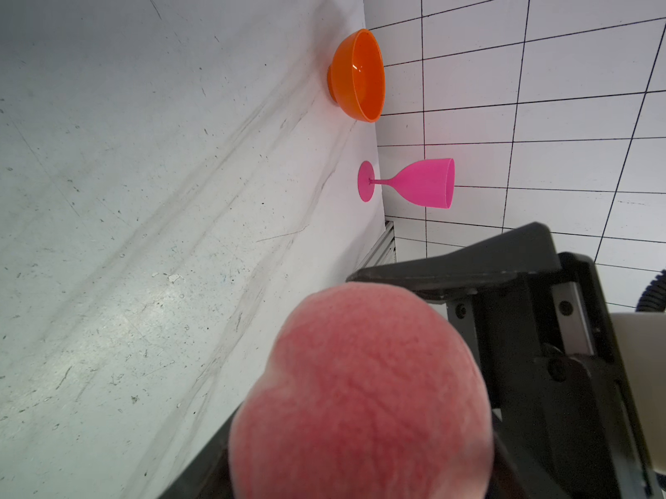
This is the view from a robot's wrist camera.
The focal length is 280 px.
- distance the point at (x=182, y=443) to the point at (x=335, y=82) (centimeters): 43.8
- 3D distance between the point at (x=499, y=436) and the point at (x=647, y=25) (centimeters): 57.4
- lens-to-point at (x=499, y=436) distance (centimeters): 6.6
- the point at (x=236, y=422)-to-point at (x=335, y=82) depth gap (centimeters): 32.4
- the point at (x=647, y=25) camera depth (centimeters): 33.9
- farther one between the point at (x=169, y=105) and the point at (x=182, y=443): point at (x=182, y=443)
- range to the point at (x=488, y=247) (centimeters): 10.3
